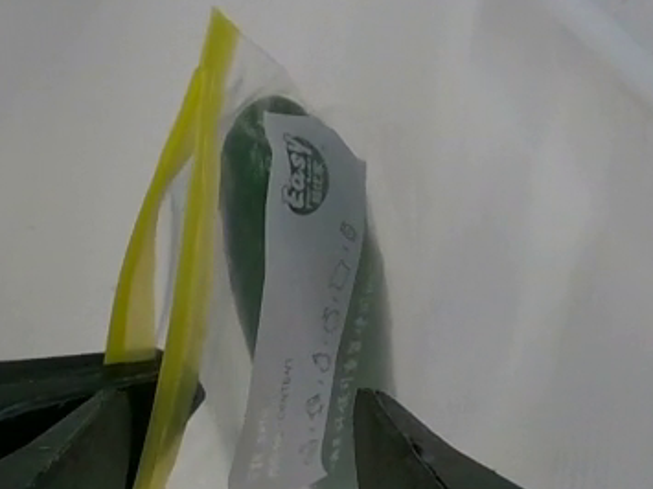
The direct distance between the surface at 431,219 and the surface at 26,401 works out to 11.7 inches.
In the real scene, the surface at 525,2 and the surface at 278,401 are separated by 12.9 inches, point to point.
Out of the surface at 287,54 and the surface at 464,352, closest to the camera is the surface at 464,352.
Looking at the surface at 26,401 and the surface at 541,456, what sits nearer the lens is the surface at 26,401.
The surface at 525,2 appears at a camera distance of 16.7 inches.
